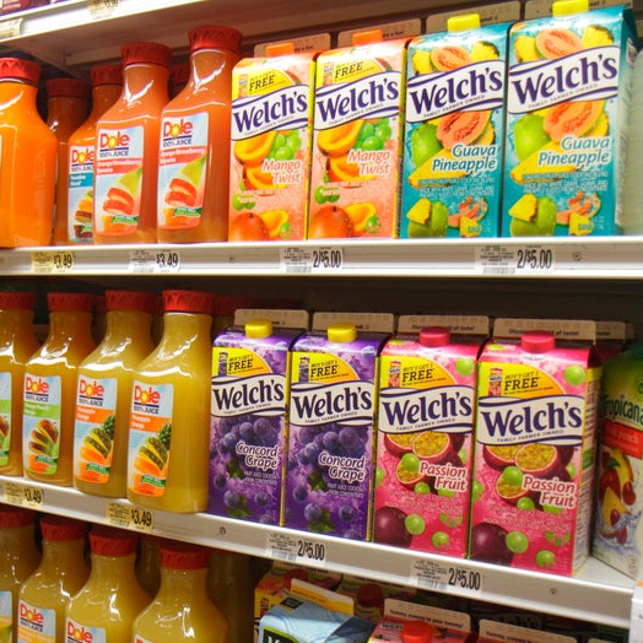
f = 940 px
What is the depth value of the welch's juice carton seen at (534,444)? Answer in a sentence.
The image puts the welch's juice carton seen at (534,444) at a depth of 94.5 cm.

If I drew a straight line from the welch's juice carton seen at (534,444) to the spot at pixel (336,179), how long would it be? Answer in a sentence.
The welch's juice carton seen at (534,444) and the spot at pixel (336,179) sit about 35.5 cm from each other.

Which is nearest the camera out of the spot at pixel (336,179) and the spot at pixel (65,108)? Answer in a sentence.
The nearer to the camera, of the spot at pixel (336,179) and the spot at pixel (65,108), is the spot at pixel (336,179).

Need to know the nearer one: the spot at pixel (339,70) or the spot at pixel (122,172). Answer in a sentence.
When the spot at pixel (339,70) and the spot at pixel (122,172) are compared by distance to the camera, the closer is the spot at pixel (339,70).

